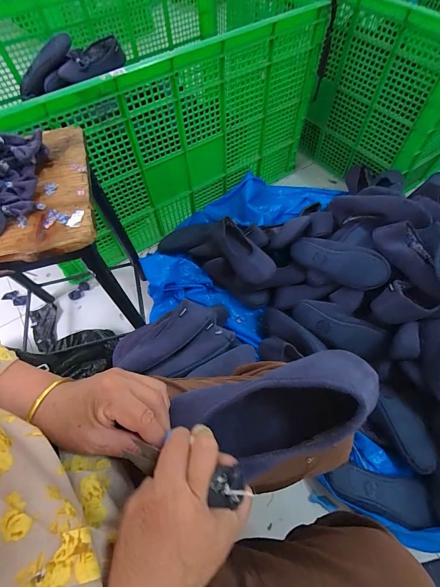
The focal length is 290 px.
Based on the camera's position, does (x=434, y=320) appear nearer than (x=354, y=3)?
Yes

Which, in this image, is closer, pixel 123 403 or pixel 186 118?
pixel 123 403

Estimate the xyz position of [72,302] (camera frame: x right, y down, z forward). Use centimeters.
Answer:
(-49.7, 3.1, 96.0)

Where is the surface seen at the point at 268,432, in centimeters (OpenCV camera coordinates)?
(4.9, 14.2, 29.1)

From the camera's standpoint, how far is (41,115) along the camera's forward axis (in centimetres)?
58.5

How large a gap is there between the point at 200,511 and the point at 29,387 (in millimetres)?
196

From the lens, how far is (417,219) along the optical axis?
708mm

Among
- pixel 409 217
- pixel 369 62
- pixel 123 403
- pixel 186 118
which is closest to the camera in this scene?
pixel 123 403

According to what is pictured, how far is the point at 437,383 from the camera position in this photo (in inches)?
24.97

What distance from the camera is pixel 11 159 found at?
1.534 feet

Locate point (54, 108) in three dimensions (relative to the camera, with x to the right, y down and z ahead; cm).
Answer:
(-34.0, -37.8, 58.5)

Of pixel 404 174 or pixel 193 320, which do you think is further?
pixel 404 174

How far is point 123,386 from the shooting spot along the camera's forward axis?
26.5cm

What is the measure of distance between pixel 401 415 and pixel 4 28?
5.247 ft

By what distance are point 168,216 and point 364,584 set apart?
1.034 m

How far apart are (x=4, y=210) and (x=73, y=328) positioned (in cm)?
58.1

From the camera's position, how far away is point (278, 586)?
265 mm

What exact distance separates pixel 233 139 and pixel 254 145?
10.8 centimetres

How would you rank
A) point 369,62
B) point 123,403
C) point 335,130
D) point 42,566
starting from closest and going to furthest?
point 42,566, point 123,403, point 369,62, point 335,130

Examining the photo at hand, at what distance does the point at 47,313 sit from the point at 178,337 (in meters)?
0.580

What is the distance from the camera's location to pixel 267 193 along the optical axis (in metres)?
1.093

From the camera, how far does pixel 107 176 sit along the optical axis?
783 mm

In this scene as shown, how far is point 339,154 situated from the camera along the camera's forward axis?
114.2 cm
